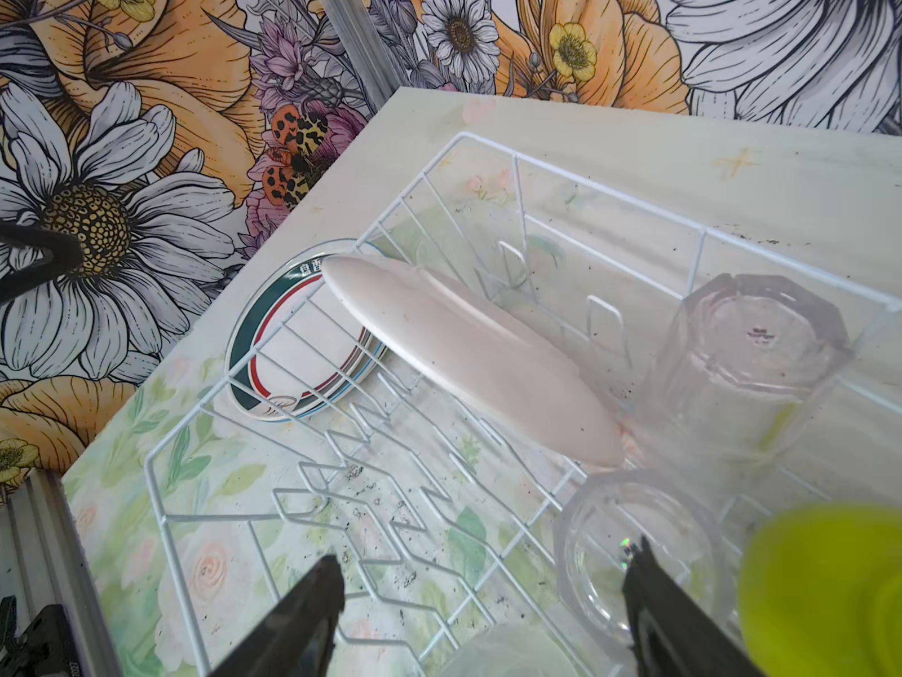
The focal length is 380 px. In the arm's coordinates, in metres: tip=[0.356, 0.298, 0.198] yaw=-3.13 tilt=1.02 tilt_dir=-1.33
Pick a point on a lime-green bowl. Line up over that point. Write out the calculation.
Lime-green bowl: at (889, 590)
Going straight down, the gripper lands at: (577, 580)
Offset right in the picture ≈ 0.128 m
Offset up in the picture ≈ -0.004 m
Picture right, in the arm's axes = (cos(yaw), sin(yaw)) = (cos(-3.13), sin(-3.13)) = (-1.000, -0.012)
Picture up, in the arm's axes = (-sin(yaw), cos(yaw)) = (0.012, -1.000)
Move = offset right × picture right + offset up × picture up = 0.128 × (-1.000, -0.012) + (-0.004) × (0.012, -1.000) = (-0.128, 0.002) m
New position = tip + move = (0.356, 0.298) + (-0.128, 0.002) = (0.228, 0.300) m
Length of the move = √((-0.128)² + 0.002²) = 0.128 m
Already lined up (within 0.02 m)? 0.128 ≥ 0.02, so no
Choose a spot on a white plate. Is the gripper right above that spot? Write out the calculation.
White plate: at (467, 356)
Going straight down, the gripper lands at: (577, 580)
Offset right in the picture ≈ -0.011 m
Offset up in the picture ≈ 0.070 m
Picture right, in the arm's axes = (cos(yaw), sin(yaw)) = (cos(-3.13), sin(-3.13)) = (-1.000, -0.012)
Picture up, in the arm's axes = (-sin(yaw), cos(yaw)) = (0.012, -1.000)
Move = offset right × picture right + offset up × picture up = -0.011 × (-1.000, -0.012) + 0.070 × (0.012, -1.000) = (0.012, -0.070) m
New position = tip + move = (0.356, 0.298) + (0.012, -0.070) = (0.368, 0.228) m
Length of the move = √(0.012² + (-0.070)²) = 0.071 m
Lined up (within 0.02 m)? 0.071 ≥ 0.02, so no
